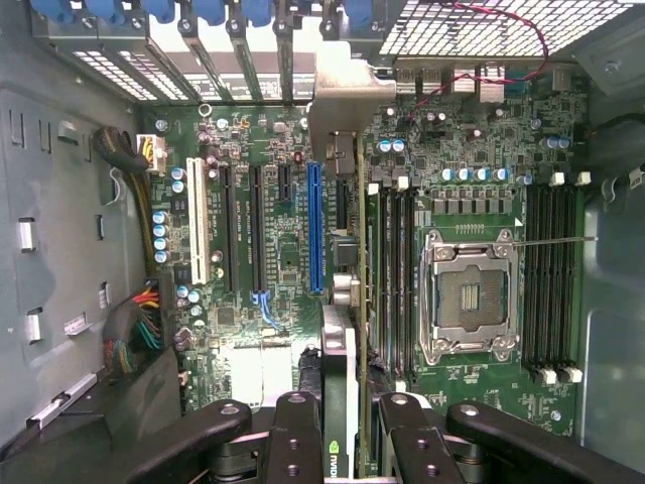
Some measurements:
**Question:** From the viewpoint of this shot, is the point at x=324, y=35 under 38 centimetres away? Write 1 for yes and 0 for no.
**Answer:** 1

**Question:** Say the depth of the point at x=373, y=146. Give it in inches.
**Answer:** 11.3 inches.

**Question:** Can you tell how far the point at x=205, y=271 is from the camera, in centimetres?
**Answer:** 27.3 centimetres.

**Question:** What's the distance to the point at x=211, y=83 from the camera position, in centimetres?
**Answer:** 23.5 centimetres.

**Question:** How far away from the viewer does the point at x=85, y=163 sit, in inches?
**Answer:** 8.2 inches.

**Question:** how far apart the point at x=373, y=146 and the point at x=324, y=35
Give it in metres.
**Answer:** 0.120 metres.

